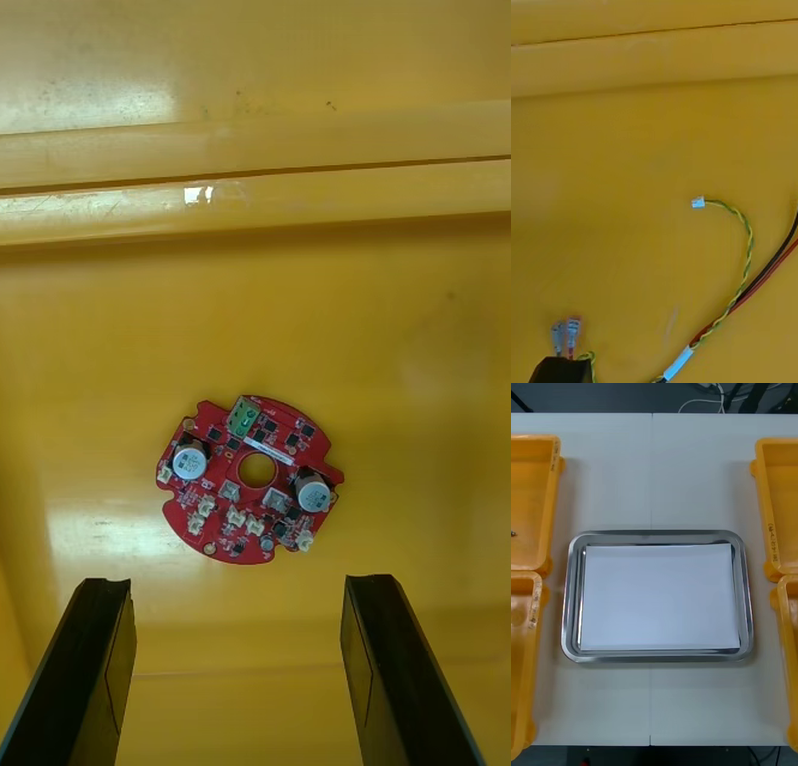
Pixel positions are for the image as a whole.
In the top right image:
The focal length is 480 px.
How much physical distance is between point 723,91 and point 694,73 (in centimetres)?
6.8

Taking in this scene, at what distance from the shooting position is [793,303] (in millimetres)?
244

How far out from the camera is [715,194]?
0.728 feet

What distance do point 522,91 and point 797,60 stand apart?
8.1 centimetres

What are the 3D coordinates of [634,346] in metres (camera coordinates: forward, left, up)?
(0.265, 0.010, -0.081)

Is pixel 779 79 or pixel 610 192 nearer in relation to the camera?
pixel 779 79

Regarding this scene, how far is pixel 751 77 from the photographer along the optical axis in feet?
0.443

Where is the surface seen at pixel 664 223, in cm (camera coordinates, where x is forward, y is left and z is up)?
(23.1, -0.5, -1.5)

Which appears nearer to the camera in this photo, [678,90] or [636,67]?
[636,67]

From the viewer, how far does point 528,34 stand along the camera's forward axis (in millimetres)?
136

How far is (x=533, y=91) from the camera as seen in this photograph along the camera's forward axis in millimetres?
144

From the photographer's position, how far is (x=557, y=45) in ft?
0.449

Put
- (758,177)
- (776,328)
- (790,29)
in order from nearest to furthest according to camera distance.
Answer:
(790,29), (758,177), (776,328)

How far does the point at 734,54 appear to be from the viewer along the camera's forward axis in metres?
0.132

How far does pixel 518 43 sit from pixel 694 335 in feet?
0.586

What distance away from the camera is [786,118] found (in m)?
0.203

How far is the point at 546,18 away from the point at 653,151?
0.093 meters
